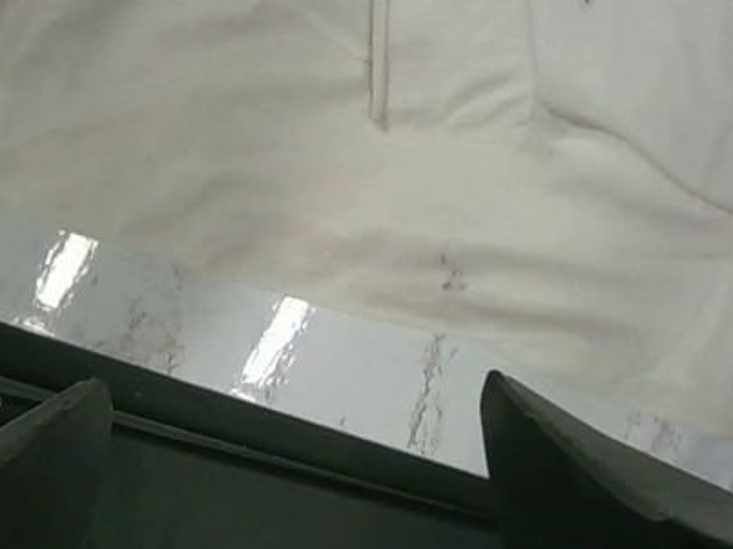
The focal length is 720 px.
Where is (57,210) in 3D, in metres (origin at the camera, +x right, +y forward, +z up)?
(-0.111, 0.247, 0.023)

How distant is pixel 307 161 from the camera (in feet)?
0.970

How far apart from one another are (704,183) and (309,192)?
0.894 feet

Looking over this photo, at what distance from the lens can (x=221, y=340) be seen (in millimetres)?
307

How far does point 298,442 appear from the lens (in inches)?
14.04

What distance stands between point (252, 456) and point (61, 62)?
0.200 metres

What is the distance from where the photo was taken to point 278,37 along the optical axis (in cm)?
26.8

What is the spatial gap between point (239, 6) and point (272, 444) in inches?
7.95

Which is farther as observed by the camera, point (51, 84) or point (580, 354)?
point (580, 354)

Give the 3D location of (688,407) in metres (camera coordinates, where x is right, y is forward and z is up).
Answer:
(0.242, 0.558, -0.101)

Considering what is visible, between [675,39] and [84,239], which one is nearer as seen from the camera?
[84,239]

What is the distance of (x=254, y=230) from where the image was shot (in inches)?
11.60

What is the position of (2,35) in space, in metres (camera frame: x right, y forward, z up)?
(-0.115, 0.218, 0.076)

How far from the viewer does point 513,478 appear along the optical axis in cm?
12.6

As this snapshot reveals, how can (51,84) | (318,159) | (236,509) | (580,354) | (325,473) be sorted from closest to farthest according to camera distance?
(51,84)
(318,159)
(236,509)
(325,473)
(580,354)

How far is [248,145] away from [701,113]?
276mm

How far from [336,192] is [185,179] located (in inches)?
2.70

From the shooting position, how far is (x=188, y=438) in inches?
12.59

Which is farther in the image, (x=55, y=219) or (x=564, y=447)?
(x=55, y=219)

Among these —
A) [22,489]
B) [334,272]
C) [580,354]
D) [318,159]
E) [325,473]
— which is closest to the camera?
[22,489]

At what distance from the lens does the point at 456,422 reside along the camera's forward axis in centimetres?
41.7

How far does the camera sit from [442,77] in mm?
316

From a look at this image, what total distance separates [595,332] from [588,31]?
18.6 cm
